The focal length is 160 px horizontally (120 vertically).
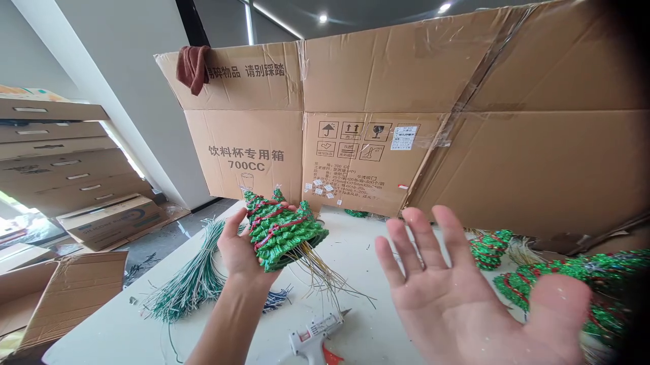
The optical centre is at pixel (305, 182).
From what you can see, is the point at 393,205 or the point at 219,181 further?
the point at 219,181

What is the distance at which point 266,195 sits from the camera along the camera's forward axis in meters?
0.72

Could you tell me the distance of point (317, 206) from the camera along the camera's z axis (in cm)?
68.6

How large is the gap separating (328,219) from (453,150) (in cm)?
49.4

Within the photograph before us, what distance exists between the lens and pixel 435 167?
471mm

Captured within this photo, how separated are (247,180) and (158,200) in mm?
1781

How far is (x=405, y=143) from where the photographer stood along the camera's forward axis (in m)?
0.45

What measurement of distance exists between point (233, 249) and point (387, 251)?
0.18 metres

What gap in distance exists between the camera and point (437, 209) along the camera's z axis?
17.2 centimetres

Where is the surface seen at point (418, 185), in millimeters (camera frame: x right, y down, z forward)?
(360, 11, 513)

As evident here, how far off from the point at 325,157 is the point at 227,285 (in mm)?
485

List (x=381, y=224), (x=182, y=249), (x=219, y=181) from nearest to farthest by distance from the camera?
(x=182, y=249) < (x=381, y=224) < (x=219, y=181)

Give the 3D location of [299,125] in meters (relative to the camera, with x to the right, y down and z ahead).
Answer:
(-0.019, -0.250, 0.528)

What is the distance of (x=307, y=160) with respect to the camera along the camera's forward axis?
0.59 meters

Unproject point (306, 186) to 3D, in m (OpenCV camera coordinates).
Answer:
(0.004, 0.019, 0.651)

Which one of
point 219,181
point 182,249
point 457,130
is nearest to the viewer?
point 457,130

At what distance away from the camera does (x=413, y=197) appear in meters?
0.55

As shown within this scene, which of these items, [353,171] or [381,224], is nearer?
[353,171]

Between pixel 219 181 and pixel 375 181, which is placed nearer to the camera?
pixel 375 181

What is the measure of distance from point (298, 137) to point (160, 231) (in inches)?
74.34

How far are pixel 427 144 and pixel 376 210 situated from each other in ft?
1.10

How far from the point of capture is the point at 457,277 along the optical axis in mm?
148

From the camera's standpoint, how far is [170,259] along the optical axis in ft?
1.57
